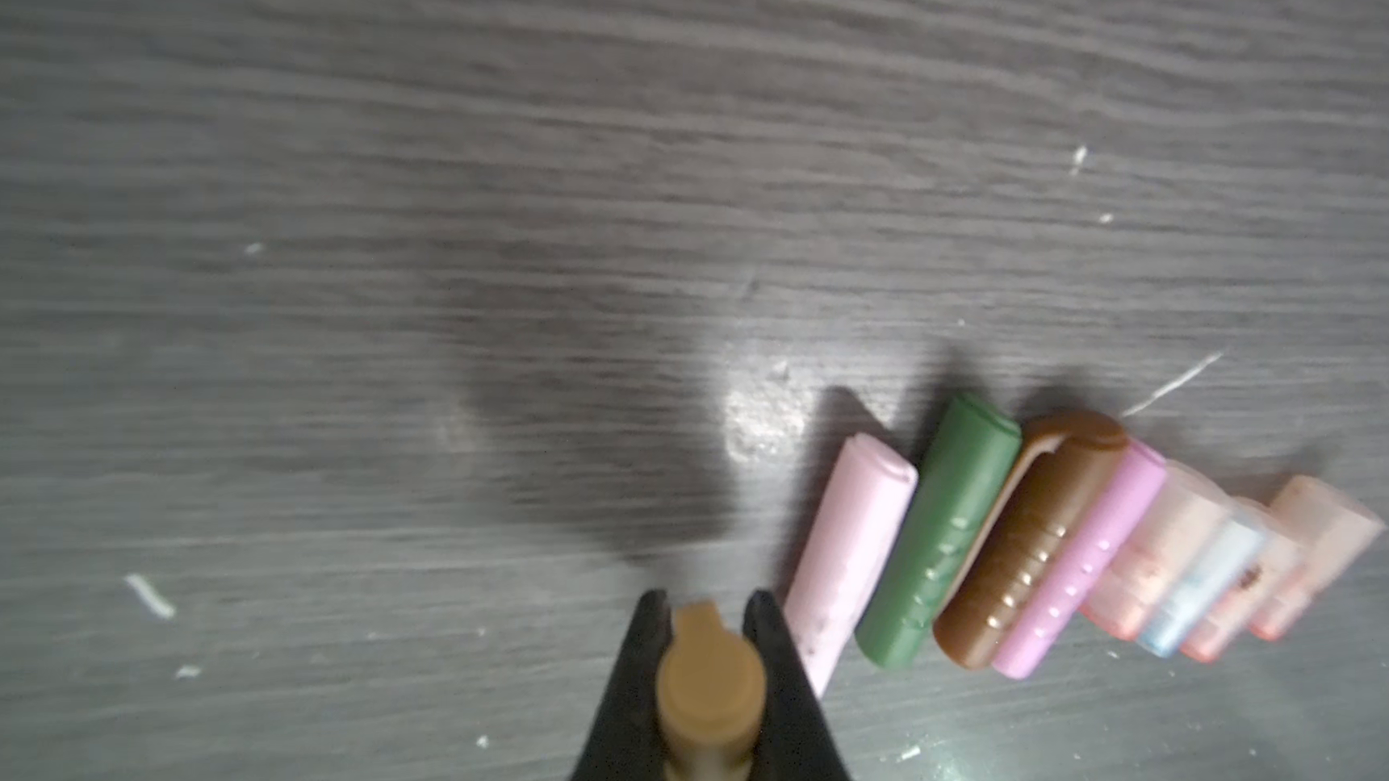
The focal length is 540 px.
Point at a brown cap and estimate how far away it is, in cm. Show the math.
Location: (1056, 493)
Edge pixels: (961, 665), (1088, 412)
Size in pixels = sqrt((1088 - 961)**2 + (665 - 412)**2) = 283 px
Physical size ~ 5.8 cm
Depth = focal length * physical size / size in pixels = 540 * 5.8 / 283 = 11.1 cm
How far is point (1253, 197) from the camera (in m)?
0.093
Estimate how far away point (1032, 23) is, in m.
0.075
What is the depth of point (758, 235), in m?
0.080
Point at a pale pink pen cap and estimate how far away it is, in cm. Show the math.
Location: (873, 479)
Edge pixels: (804, 550), (877, 579)
Size in pixels = sqrt((877 - 804)**2 + (579 - 550)**2) = 79 px
Physical size ~ 1.4 cm
Depth = focal length * physical size / size in pixels = 540 * 1.4 / 79 = 9.6 cm
